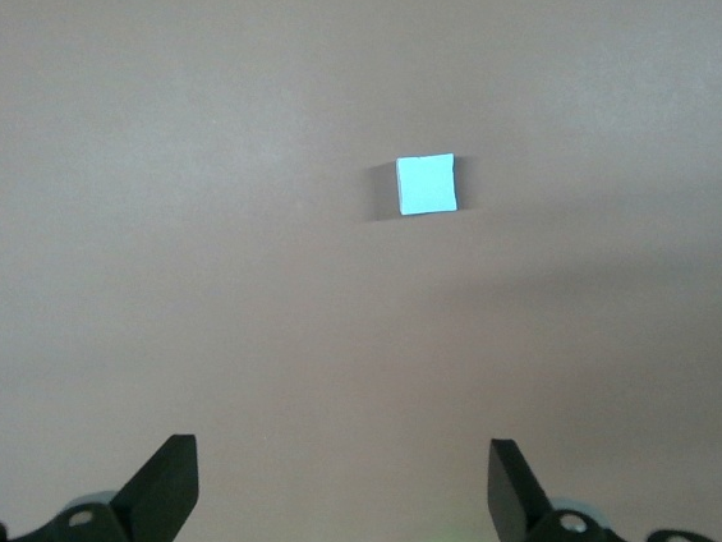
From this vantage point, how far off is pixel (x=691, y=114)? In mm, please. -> 558 mm.
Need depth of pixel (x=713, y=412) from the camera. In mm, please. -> 618 mm.
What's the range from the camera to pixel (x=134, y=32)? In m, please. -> 0.56 m.
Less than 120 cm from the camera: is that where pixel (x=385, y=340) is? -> Yep.
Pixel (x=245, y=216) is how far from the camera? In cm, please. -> 60 cm.
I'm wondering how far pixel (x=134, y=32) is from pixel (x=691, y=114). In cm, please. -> 64 cm.
